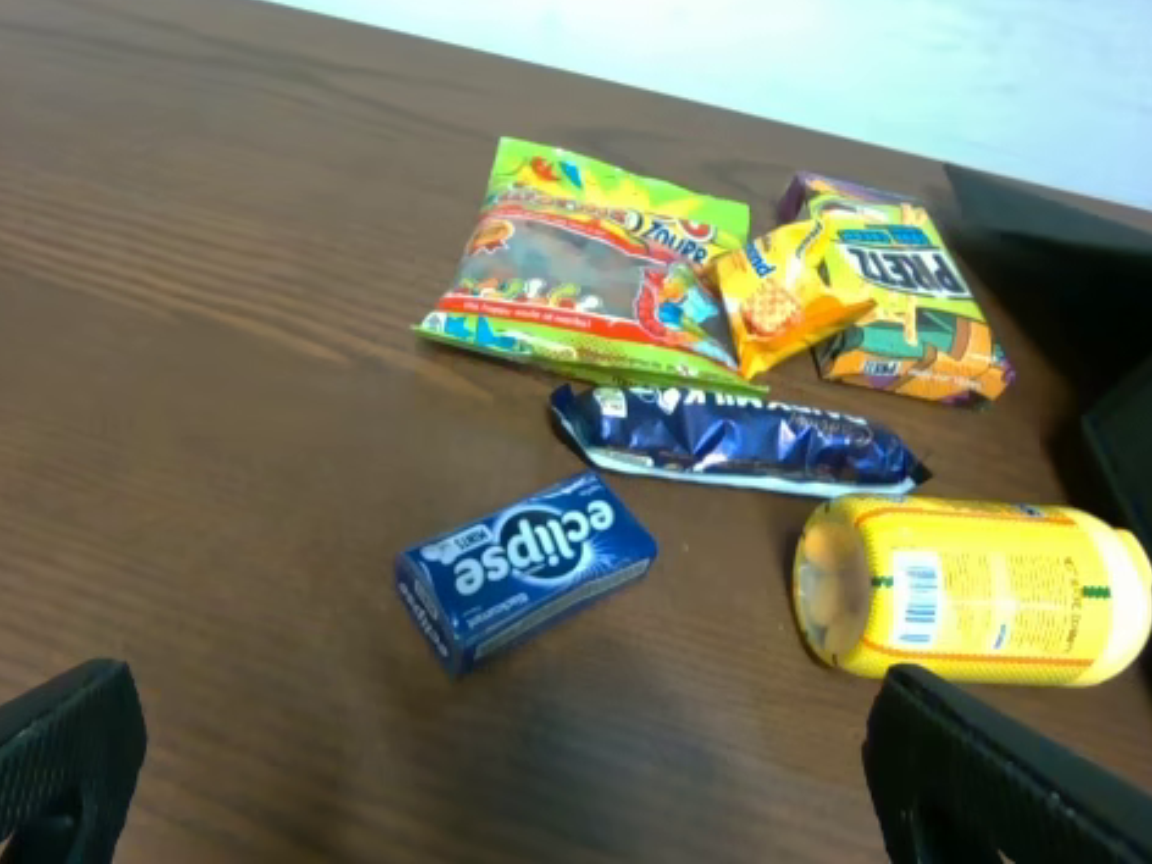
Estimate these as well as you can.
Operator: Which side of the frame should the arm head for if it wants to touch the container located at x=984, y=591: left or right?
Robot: right
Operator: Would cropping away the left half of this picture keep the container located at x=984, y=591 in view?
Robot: yes
